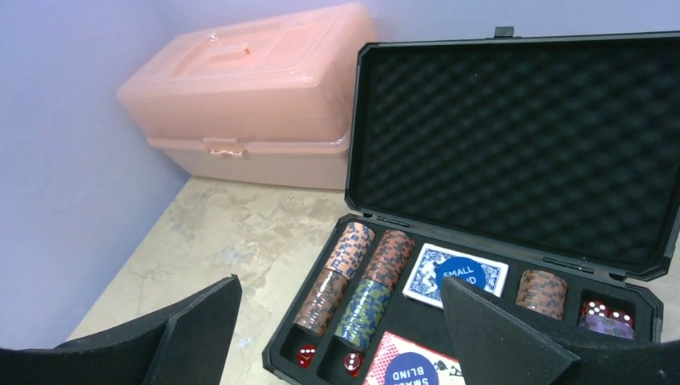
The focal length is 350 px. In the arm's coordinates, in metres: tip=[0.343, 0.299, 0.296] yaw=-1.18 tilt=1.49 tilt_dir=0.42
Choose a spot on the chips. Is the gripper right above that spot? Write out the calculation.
Chips: at (384, 265)
Spot straight below the gripper: below the picture
Gap right in the picture ≈ -0.022 m
Gap up in the picture ≈ 0.132 m
Picture right, in the arm's axes = (cos(yaw), sin(yaw)) = (cos(-1.18), sin(-1.18)) = (0.381, -0.925)
Picture up, in the arm's axes = (-sin(yaw), cos(yaw)) = (0.925, 0.381)
Move = gap right × picture right + gap up × picture up = -0.022 × (0.381, -0.925) + 0.132 × (0.925, 0.381) = (0.114, 0.071) m
New position = tip + move = (0.343, 0.299) + (0.114, 0.071) = (0.457, 0.370) m
Distance to move = √(0.114² + 0.071²) = 0.134 m
Lined up (within 0.02 m)? 0.134 ≥ 0.02, so no
